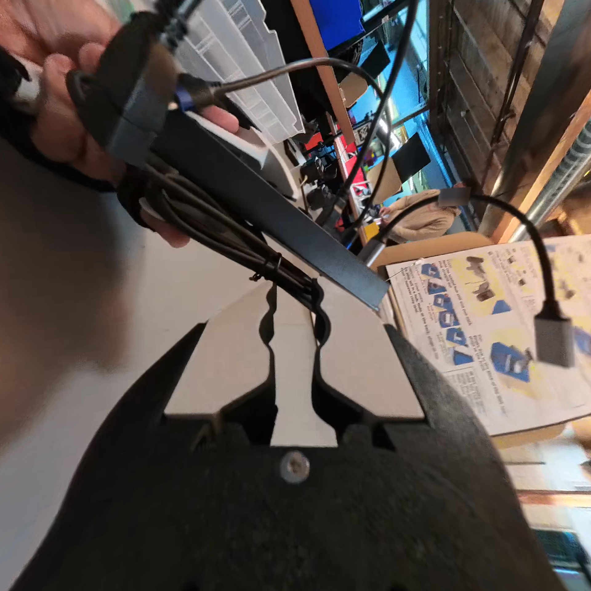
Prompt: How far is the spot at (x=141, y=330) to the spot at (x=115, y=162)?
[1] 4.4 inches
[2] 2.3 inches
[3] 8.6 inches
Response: 1

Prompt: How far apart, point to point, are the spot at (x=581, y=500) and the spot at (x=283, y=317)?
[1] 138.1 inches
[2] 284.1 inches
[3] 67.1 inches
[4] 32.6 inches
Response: 2

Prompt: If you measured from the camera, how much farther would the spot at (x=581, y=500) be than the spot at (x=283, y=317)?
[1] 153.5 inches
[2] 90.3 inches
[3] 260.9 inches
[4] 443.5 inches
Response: 1

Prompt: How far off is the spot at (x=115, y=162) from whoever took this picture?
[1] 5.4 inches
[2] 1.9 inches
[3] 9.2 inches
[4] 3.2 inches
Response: 1

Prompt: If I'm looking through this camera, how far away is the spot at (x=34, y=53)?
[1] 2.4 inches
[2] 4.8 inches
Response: 2

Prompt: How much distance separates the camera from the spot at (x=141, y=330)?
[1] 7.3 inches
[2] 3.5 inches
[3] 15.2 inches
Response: 1

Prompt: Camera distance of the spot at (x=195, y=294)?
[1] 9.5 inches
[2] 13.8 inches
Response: 1

